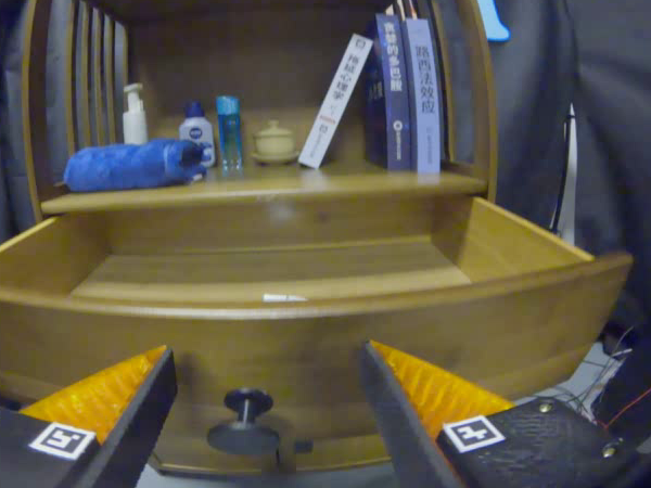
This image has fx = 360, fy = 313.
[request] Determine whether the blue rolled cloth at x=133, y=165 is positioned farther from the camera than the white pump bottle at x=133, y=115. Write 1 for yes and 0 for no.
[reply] 0
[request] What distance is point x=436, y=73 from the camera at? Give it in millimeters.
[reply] 445 mm.
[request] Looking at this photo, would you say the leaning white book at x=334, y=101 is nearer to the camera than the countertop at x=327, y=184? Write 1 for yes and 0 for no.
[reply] 0
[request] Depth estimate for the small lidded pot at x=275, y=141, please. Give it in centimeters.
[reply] 57 cm.
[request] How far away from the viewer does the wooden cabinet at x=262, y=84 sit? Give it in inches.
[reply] 25 in.
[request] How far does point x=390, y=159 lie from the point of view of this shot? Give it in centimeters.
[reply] 51 cm.
